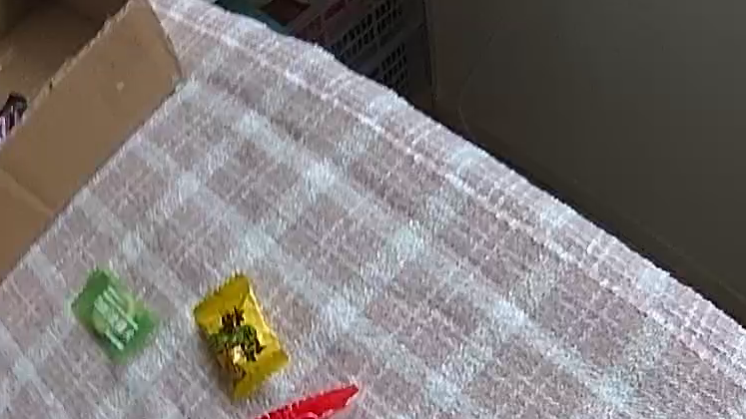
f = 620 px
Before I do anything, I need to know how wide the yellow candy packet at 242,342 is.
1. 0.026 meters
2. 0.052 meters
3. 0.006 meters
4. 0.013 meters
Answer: 1
